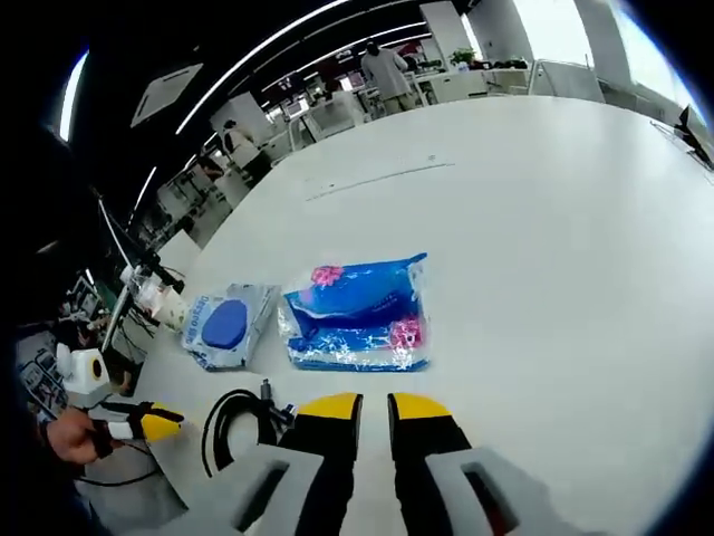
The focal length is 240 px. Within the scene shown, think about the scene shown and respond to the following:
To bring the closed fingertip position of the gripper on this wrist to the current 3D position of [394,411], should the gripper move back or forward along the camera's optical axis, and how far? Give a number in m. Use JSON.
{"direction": "back", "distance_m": 0.042}

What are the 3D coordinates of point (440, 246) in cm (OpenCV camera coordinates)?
(7.2, -3.4, 22.9)

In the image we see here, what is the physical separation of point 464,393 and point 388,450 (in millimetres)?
64

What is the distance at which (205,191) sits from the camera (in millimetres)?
3746

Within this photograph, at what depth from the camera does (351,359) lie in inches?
7.23

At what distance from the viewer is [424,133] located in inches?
18.45

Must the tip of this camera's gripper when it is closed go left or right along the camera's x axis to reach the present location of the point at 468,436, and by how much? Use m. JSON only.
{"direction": "right", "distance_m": 0.052}

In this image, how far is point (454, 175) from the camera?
30.3 cm

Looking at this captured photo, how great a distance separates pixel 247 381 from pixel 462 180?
14.48 inches

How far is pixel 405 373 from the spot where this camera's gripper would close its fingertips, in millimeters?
40

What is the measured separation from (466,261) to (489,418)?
13.6 centimetres

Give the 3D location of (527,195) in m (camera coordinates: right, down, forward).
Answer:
(0.189, -0.101, 0.223)

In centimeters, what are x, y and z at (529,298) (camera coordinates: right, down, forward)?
(12.7, 1.5, 15.5)

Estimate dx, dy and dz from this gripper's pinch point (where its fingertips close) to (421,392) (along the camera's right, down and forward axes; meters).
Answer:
(0.025, 0.023, 0.021)

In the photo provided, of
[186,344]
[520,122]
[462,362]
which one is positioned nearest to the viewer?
[462,362]

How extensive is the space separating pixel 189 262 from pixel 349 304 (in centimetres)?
199.5

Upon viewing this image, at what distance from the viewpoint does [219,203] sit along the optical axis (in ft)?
12.283

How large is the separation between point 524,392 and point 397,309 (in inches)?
4.49

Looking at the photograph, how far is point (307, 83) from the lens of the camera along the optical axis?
2.329 m

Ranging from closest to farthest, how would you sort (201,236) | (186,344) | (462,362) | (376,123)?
1. (462,362)
2. (186,344)
3. (376,123)
4. (201,236)

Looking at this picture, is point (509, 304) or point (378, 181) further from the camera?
point (378, 181)

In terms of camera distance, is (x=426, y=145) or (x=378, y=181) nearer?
(x=378, y=181)

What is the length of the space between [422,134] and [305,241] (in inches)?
15.02

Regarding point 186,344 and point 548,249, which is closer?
point 548,249

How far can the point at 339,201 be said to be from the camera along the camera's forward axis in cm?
38.4

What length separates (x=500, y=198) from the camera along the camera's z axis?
23.8 centimetres

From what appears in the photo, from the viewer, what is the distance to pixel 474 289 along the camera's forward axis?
0.598ft
